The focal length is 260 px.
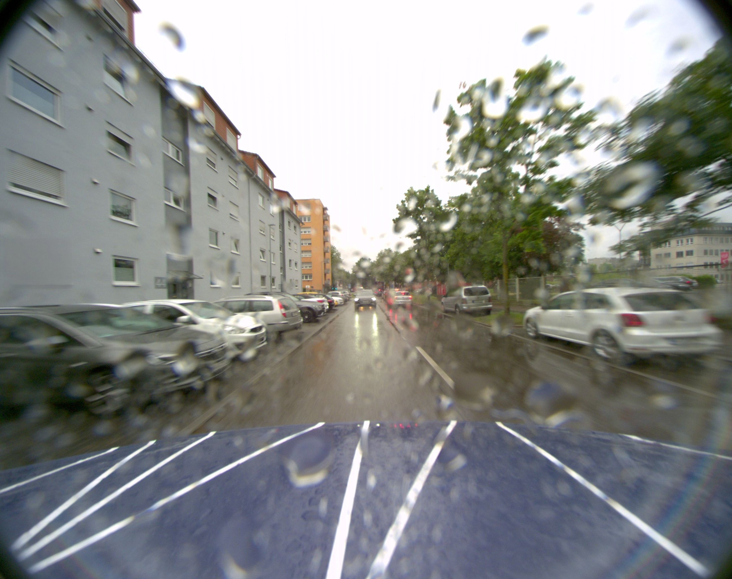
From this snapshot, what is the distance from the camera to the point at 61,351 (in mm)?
3280

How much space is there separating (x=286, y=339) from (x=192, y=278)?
9.38 metres

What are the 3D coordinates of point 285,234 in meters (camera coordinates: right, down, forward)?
(-10.59, -7.49, 33.33)

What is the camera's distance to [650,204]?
785 cm

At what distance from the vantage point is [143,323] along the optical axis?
15.5 ft

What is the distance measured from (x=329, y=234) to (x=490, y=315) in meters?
63.5

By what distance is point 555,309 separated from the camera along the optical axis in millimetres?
6558

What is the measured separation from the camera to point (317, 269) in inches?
2412

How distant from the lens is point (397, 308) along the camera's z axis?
23052 millimetres

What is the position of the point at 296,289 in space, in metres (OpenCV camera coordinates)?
(-10.34, -0.47, 37.77)

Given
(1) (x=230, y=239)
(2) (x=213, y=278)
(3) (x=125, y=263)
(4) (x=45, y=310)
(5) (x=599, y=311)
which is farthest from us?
(1) (x=230, y=239)

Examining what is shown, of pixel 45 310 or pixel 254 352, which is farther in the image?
pixel 45 310

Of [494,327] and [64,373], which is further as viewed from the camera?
[494,327]

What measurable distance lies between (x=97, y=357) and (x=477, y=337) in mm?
13481

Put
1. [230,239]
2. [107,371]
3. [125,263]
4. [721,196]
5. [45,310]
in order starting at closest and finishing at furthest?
1. [107,371]
2. [721,196]
3. [45,310]
4. [125,263]
5. [230,239]

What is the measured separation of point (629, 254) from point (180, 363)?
1452 cm

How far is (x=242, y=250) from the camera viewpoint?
21718 mm

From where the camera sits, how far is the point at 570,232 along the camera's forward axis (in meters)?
17.4

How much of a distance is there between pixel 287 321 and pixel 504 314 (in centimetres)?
911

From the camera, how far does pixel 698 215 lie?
8788mm

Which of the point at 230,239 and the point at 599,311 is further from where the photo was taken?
the point at 230,239

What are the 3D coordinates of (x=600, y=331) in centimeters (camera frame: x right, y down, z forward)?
(470, 78, 518)

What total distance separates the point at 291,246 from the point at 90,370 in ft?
113
